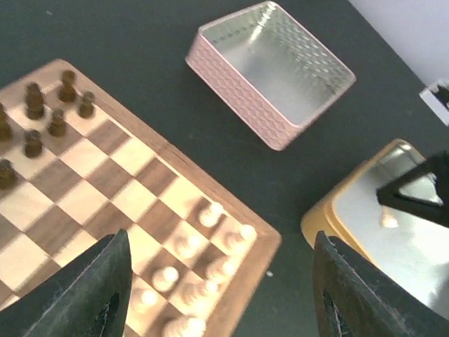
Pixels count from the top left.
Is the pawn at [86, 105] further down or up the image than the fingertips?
Up
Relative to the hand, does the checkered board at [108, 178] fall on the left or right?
Left
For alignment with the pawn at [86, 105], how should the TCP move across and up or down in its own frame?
Left 12.6cm and down 4.9cm
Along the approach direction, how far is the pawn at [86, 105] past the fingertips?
23.0cm
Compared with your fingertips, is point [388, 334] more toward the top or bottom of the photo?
Bottom
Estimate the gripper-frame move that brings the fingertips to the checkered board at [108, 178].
Left 10.2cm, down 10.1cm and forward 19.0cm
